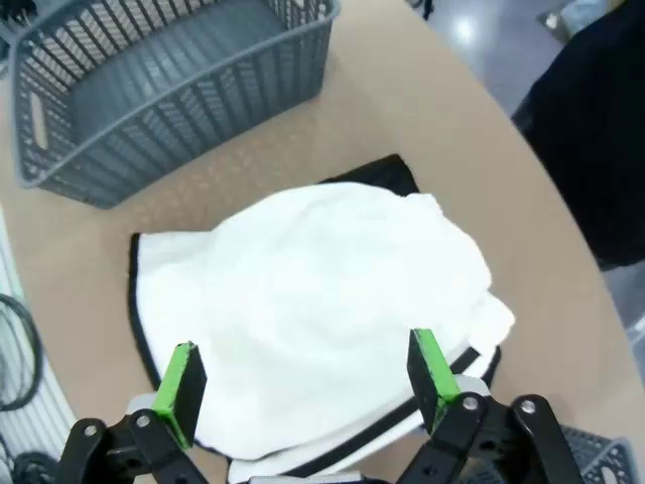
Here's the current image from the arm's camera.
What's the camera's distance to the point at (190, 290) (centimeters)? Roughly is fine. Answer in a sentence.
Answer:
The distance between the lens and the point at (190, 290) is 27 centimetres.
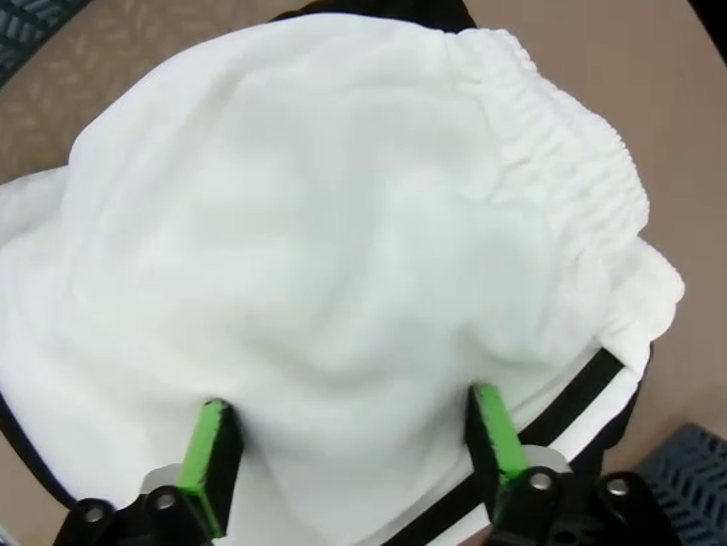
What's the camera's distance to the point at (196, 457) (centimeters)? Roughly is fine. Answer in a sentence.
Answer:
The distance between the lens and the point at (196, 457) is 11 centimetres.
